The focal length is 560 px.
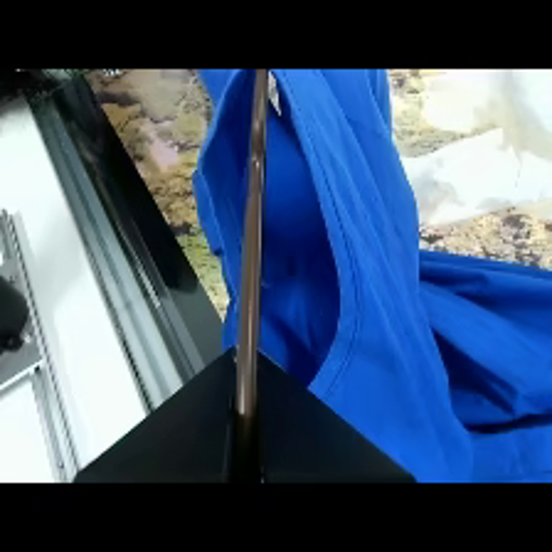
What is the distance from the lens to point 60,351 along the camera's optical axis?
0.618 metres

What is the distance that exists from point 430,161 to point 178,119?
0.383 metres

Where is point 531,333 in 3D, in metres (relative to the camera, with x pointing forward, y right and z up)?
(0.424, 0.218, -0.021)

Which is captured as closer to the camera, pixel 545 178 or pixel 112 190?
pixel 545 178

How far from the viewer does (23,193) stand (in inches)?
32.74

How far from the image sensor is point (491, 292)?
0.441m

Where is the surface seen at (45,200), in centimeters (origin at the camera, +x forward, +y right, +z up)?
(79.9, -27.4, 14.9)

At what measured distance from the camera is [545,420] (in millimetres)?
396

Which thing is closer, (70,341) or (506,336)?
(506,336)

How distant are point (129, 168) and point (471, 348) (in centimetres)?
53.3

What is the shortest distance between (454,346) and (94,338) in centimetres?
36.9

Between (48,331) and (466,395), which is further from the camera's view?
(48,331)

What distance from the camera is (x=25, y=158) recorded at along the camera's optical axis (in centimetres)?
89.5

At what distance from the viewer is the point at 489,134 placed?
0.579 m

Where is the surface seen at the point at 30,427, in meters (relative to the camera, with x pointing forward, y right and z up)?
(0.571, -0.210, -0.123)

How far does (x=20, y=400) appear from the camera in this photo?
595mm

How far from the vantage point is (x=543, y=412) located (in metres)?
0.398

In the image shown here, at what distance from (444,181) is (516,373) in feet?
0.789

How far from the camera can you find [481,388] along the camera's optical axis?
0.415 meters

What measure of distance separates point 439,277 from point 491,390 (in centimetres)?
10.0

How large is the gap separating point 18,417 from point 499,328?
462 millimetres
